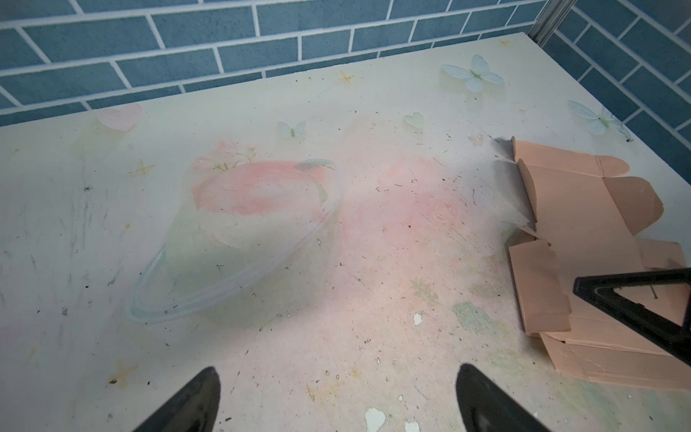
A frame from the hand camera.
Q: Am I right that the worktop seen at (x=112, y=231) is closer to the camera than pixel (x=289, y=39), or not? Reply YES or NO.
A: YES
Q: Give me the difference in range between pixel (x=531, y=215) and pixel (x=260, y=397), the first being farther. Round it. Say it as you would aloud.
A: twelve centimetres
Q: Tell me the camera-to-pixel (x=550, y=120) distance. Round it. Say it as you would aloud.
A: forty-three centimetres
